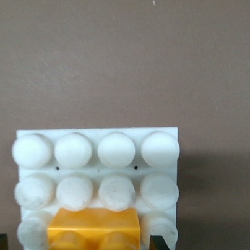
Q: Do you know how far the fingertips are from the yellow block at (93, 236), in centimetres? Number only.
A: 1.0
